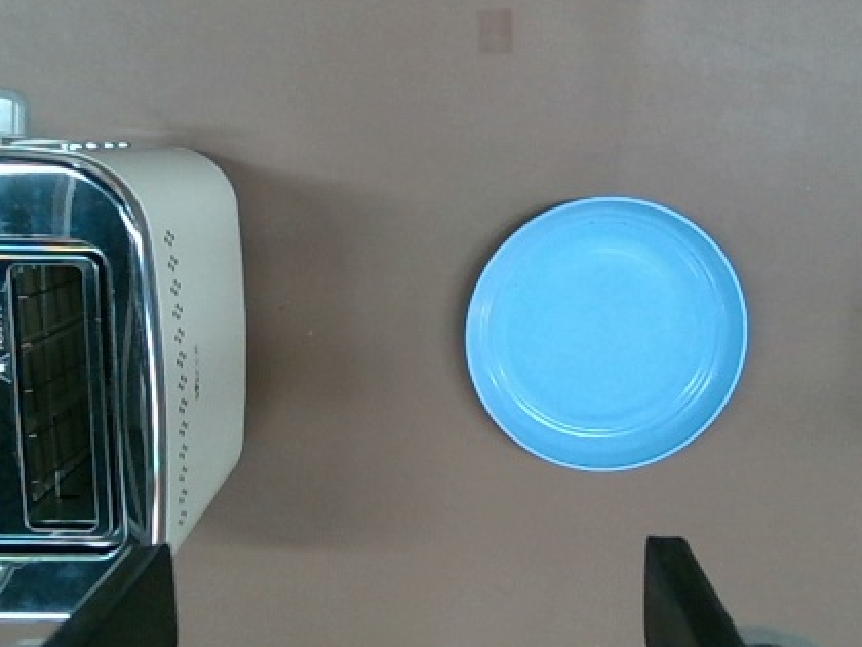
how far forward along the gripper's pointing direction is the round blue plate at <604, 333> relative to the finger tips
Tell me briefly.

Around 40.9 cm forward.

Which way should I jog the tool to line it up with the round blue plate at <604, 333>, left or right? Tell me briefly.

Right.

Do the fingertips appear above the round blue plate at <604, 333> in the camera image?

No.

